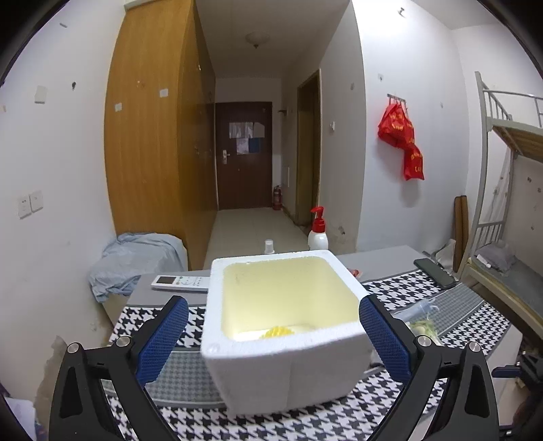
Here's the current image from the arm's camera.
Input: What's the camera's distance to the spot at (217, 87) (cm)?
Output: 299.9cm
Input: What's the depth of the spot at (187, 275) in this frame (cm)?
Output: 52.8cm
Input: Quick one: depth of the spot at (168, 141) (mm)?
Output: 1123mm
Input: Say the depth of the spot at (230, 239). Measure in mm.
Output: 2626mm
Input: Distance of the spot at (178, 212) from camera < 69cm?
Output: Nope
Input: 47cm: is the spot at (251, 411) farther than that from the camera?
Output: Nope
